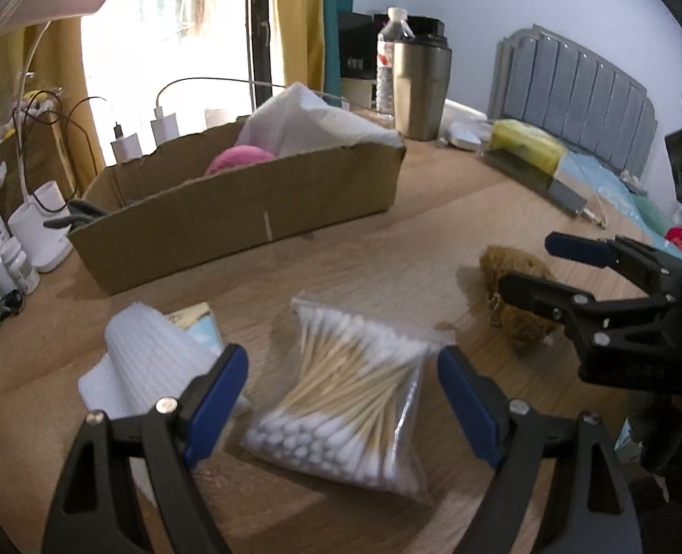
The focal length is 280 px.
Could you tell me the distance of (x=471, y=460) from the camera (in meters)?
0.10

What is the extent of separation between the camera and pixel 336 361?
110mm

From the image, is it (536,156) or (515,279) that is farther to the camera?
(536,156)

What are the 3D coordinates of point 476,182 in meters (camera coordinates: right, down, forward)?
(0.158, -0.110, 0.287)

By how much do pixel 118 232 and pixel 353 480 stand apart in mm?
184

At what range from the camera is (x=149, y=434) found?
0.178 feet

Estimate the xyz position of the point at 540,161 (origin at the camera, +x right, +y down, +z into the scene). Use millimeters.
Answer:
(295, -169, 311)

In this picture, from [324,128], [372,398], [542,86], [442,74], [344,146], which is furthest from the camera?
[542,86]

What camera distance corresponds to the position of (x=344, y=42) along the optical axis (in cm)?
116.3

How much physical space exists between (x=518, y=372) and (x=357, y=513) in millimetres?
115

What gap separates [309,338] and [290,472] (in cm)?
6.3

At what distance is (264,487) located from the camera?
3.74 inches

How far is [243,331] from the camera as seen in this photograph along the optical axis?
154 millimetres

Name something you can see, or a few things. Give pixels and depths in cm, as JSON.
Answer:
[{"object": "wooden table", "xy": [387, 254], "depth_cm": 20.0}, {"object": "cardboard box", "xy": [251, 212], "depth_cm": 17.7}, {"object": "brown plush bear", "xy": [518, 263], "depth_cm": 15.0}, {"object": "white ribbed folded cloth", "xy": [149, 359], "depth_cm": 10.5}]

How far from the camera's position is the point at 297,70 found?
76.9cm

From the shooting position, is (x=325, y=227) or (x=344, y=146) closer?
(x=344, y=146)

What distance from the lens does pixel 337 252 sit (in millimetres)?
201

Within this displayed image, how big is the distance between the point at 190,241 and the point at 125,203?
13.7cm
